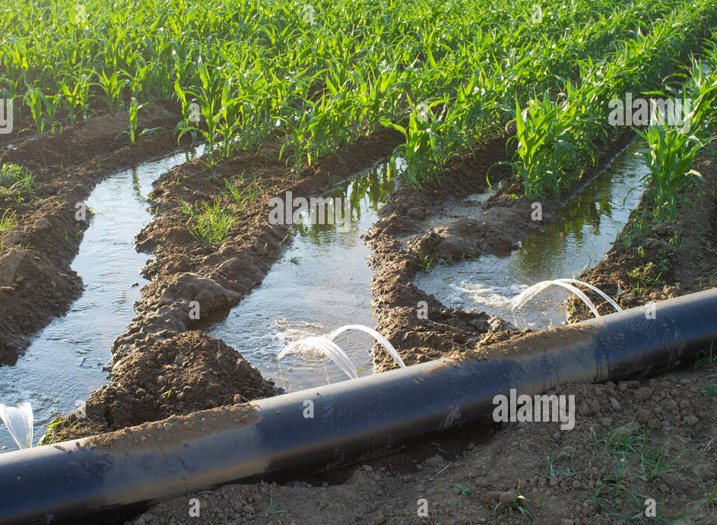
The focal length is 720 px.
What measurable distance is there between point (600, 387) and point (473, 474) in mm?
774

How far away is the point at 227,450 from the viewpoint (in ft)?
7.90

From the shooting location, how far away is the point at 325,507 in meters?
2.43

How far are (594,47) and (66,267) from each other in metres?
7.12

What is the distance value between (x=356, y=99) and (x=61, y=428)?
3.98m

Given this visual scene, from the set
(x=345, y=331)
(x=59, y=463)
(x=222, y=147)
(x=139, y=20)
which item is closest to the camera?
(x=59, y=463)

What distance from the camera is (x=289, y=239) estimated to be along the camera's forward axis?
4.89 m

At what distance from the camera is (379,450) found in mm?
2688

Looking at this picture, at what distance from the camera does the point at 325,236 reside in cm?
501

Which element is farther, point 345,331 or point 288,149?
point 288,149

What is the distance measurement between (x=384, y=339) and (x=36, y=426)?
1494 millimetres

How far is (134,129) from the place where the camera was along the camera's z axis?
20.5 ft

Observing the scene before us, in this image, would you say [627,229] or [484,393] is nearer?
[484,393]

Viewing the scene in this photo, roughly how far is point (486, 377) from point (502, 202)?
9.34 ft

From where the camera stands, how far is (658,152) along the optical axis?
4825mm

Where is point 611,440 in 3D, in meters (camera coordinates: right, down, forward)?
(0.93, 0.66, 2.76)

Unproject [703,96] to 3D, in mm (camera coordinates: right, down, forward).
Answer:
(2543, -1227, 5517)

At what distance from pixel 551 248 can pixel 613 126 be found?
284 centimetres

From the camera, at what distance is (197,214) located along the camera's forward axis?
502 cm

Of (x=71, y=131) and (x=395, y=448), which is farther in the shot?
(x=71, y=131)

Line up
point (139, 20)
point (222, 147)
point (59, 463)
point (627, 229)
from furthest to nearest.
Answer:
point (139, 20) > point (222, 147) > point (627, 229) > point (59, 463)

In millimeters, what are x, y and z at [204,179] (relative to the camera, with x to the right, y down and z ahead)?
(-1220, -654, 5644)

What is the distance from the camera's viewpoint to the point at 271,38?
27.0 feet
